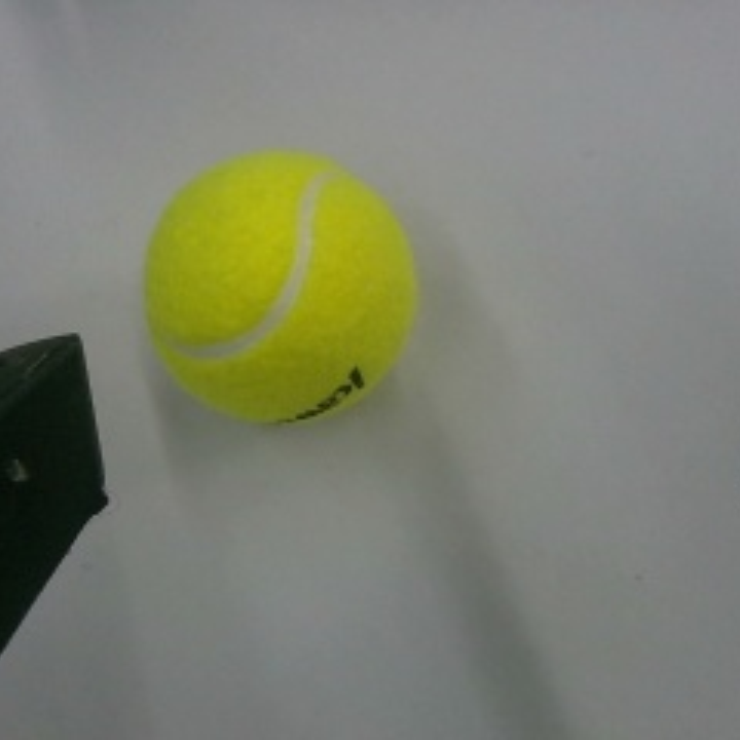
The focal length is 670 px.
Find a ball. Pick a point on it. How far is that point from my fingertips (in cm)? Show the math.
Where the fingertips would meet: at (428, 408), depth ≈ 11.2 cm
Ball: at (282, 285), depth ≈ 13.8 cm
Ahead = object depth - fingertip depth = 13.8 - 11.2 = 2.6 cm
Right of the fingertips ≈ -2.8 cm
Down from the fingertips ≈ -2.4 cm
Total distance = √(ahead² + right² + down²) = √(2.6² + (-2.8)² + (-2.4)²) = 4.5 cm
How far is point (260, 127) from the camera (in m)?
0.23
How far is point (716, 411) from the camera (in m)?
0.19
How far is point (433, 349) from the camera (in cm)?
19.9
